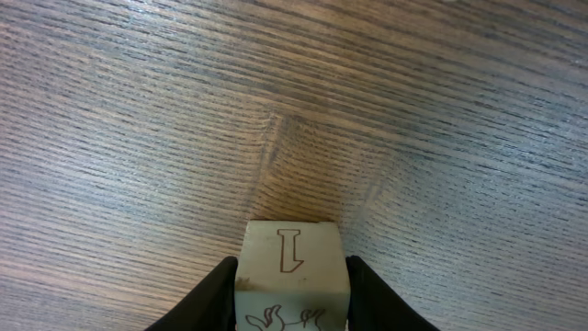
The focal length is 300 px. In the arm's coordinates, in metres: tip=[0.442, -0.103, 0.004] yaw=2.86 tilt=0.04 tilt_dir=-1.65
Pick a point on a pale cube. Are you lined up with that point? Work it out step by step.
Pale cube: pixel (293, 267)
Where the gripper would land: (292, 271)
Offset right in the picture ≈ 0.001 m
Offset up in the picture ≈ 0.011 m
Picture right, in the arm's axes = (cos(yaw), sin(yaw)) = (cos(2.86), sin(2.86)) = (-0.961, 0.278)
Picture up, in the arm's axes = (-sin(yaw), cos(yaw)) = (-0.278, -0.961)
Move = offset right * picture right + offset up * picture up = 0.001 * (-0.961, 0.278) + 0.011 * (-0.278, -0.961) = (-0.004, -0.010) m
Goal = tip + move = (0.442, -0.103) + (-0.004, -0.010) = (0.438, -0.113) m
Distance to move = sqrt((-0.004)^2 + (-0.010)^2) = 0.011 m
Lined up (within 0.02 m)? 0.011 < 0.02, so yes
